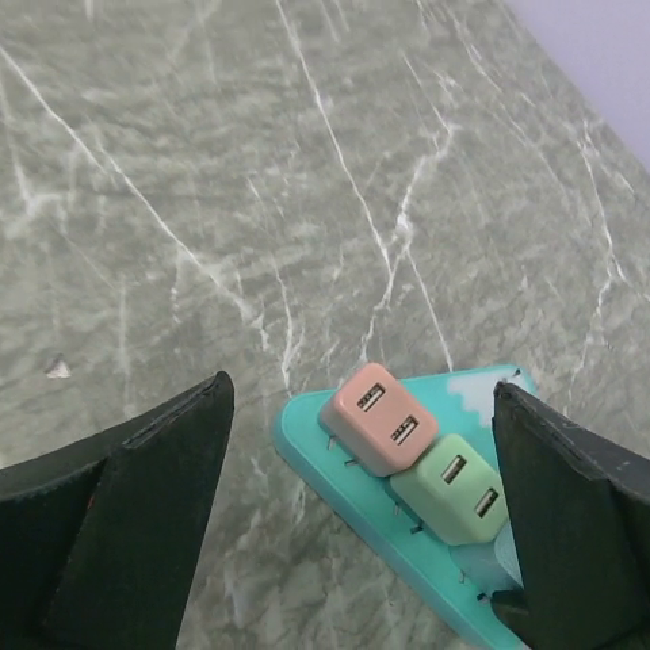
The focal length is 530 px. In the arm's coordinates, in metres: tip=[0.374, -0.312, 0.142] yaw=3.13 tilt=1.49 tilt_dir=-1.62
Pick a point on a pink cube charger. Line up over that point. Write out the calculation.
Pink cube charger: at (374, 416)
Spot straight below the gripper: (256, 505)
Error right in the picture ≈ 0.024 m
Error up in the picture ≈ 0.017 m
Picture right, in the arm's axes = (cos(yaw), sin(yaw)) = (cos(3.13), sin(3.13)) = (-1.000, 0.012)
Picture up, in the arm's axes = (-sin(yaw), cos(yaw)) = (-0.012, -1.000)
Move = error right × picture right + error up × picture up = 0.024 × (-1.000, 0.012) + 0.017 × (-0.012, -1.000) = (-0.024, -0.017) m
Goal = tip + move = (0.374, -0.312) + (-0.024, -0.017) = (0.350, -0.329) m
Distance to move = √((-0.024)² + (-0.017)²) = 0.029 m
Lined up before the move (within 0.02 m)? 0.029 ≥ 0.02, so no
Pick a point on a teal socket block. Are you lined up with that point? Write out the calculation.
Teal socket block: at (452, 488)
Spot straight below the gripper: (256, 505)
Error right in the picture ≈ 0.058 m
Error up in the picture ≈ -0.005 m, after correcting for the viewing angle (in raw pixels, the point is above the landing spot)
Picture right, in the arm's axes = (cos(yaw), sin(yaw)) = (cos(3.13), sin(3.13)) = (-1.000, 0.012)
Picture up, in the arm's axes = (-sin(yaw), cos(yaw)) = (-0.012, -1.000)
Move = error right × picture right + error up × picture up = 0.058 × (-1.000, 0.012) + (-0.005) × (-0.012, -1.000) = (-0.058, 0.006) m
Goal = tip + move = (0.374, -0.312) + (-0.058, 0.006) = (0.316, -0.306) m
Distance to move = √((-0.058)² + 0.006²) = 0.058 m
Lined up (within 0.02 m)? 0.058 ≥ 0.02, so no
